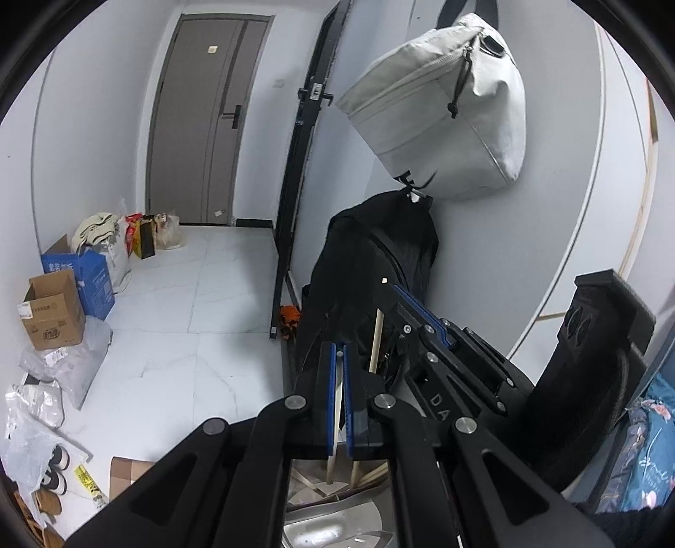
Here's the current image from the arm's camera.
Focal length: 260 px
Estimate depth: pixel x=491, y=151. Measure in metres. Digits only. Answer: 0.223
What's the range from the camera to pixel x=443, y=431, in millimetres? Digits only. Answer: 68
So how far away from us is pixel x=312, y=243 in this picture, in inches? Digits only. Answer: 42.3
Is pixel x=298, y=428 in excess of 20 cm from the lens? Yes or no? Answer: No.
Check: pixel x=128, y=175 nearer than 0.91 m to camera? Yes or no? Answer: No.
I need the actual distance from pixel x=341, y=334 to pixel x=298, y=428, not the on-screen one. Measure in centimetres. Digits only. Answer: 33.0
